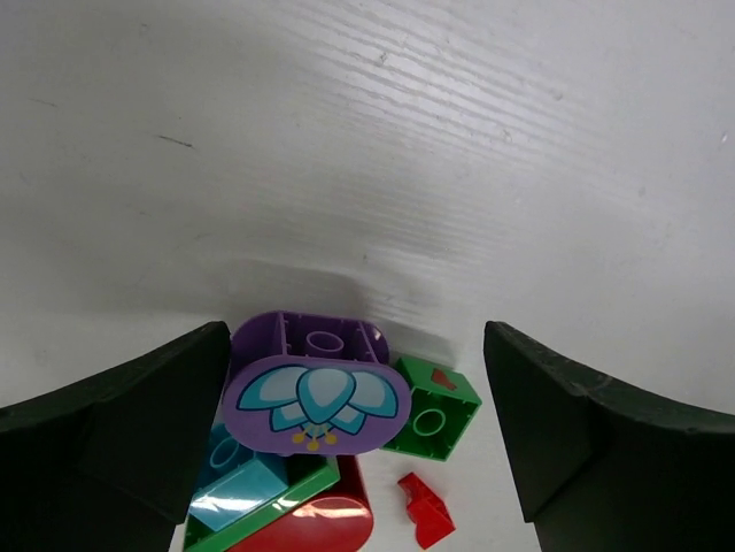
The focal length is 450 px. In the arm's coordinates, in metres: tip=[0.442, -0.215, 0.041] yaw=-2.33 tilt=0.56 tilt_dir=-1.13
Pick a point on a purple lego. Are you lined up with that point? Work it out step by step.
Purple lego: pixel (312, 388)
Going straight down, the gripper lands at: (342, 305)
Error right in the image ≈ -0.015 m
Error up in the image ≈ -0.014 m
Image right, in the arm's axes = (cos(yaw), sin(yaw)) = (cos(-2.33), sin(-2.33)) = (-0.688, -0.725)
Image up, in the arm's axes = (-sin(yaw), cos(yaw)) = (0.725, -0.688)
Move = error right × image right + error up × image up = -0.015 × (-0.688, -0.725) + (-0.014) × (0.725, -0.688) = (0.000, 0.021) m
New position = tip + move = (0.442, -0.215) + (0.000, 0.021) = (0.442, -0.194) m
Distance to move = √(0.000² + 0.021²) = 0.021 m
Lined up (within 0.02 m)? 0.021 ≥ 0.02, so no
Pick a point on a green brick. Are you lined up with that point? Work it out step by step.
Green brick: pixel (445, 399)
Going straight down, the gripper lands at: (342, 305)
Error right in the image ≈ 0.038 m
Error up in the image ≈ -0.037 m
Image right, in the arm's axes = (cos(yaw), sin(yaw)) = (cos(-2.33), sin(-2.33)) = (-0.688, -0.725)
Image up, in the arm's axes = (-sin(yaw), cos(yaw)) = (0.725, -0.688)
Move = error right × image right + error up × image up = 0.038 × (-0.688, -0.725) + (-0.037) × (0.725, -0.688) = (-0.053, -0.002) m
New position = tip + move = (0.442, -0.215) + (-0.053, -0.002) = (0.389, -0.217) m
Distance to move = √((-0.053)² + (-0.002)²) = 0.053 m
Lined up (within 0.02 m)? 0.053 ≥ 0.02, so no
